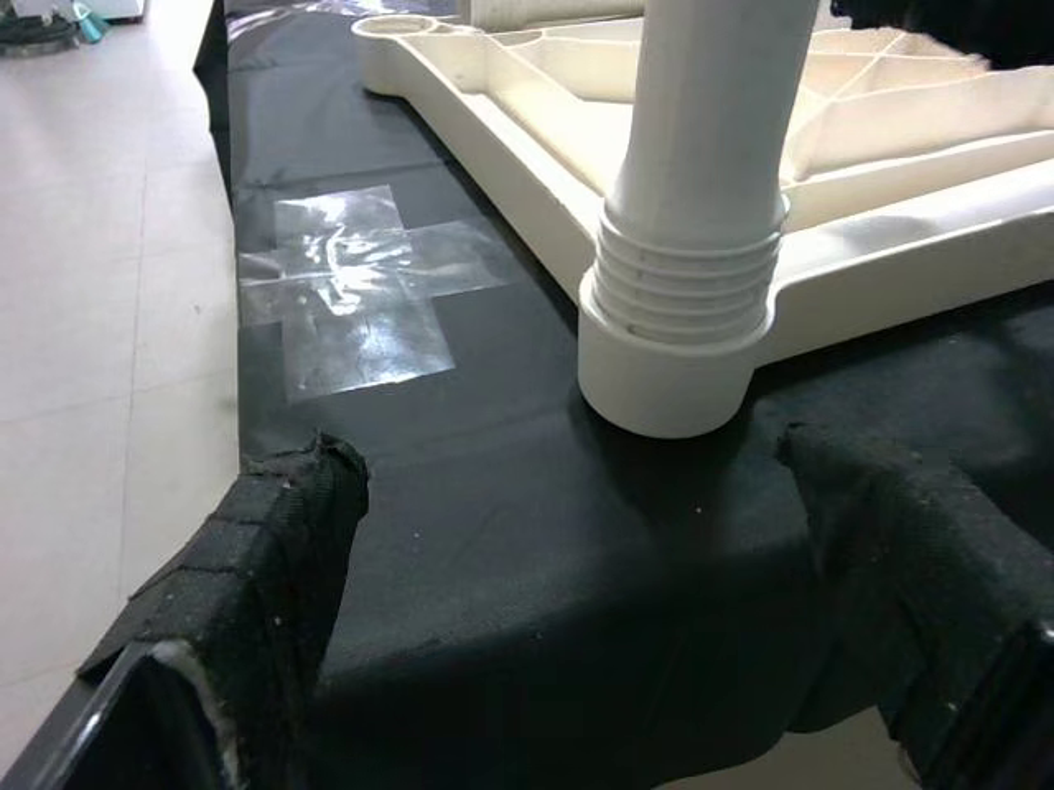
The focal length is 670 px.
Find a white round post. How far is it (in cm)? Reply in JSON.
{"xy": [676, 321], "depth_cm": 17.4}
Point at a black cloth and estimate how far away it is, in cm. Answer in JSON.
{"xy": [583, 608], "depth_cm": 16.6}
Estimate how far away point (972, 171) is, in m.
0.271
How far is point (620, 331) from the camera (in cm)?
18.2
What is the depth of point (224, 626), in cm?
6.1
